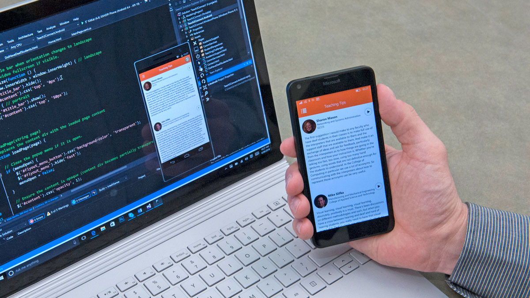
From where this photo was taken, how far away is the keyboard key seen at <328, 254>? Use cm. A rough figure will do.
64 cm
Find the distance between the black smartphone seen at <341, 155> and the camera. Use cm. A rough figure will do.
62 cm
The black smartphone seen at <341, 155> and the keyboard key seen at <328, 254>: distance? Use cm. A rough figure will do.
8 cm
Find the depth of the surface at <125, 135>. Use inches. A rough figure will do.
24 in
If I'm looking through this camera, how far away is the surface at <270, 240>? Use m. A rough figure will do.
0.65 m
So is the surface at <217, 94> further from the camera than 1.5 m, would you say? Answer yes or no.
no
